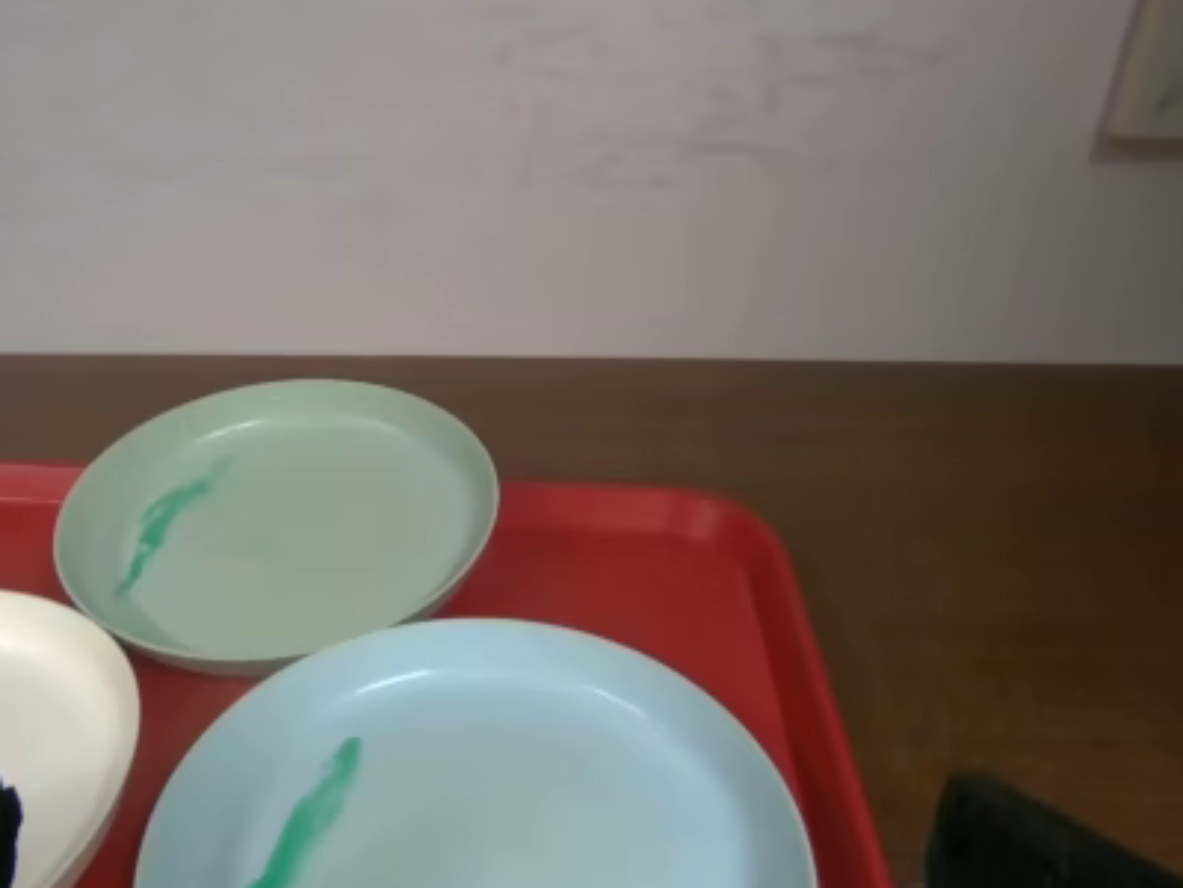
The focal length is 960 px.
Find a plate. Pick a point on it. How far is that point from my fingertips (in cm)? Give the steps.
Where the fingertips would meet: at (462, 813), depth ≈ 9.5 cm
Plate: at (477, 815), depth ≈ 29.7 cm
Ahead = object depth − fingertip depth = 29.7 − 9.5 = 20.2 cm
Right of the fingertips ≈ 0.4 cm
Down from the fingertips ≈ 7.5 cm
Distance = √(ahead² + right² + down²) = √(20.2² + 0.4² + 7.5²) = 21.6 cm
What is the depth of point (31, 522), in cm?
45.3
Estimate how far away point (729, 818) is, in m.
0.288
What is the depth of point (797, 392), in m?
0.574
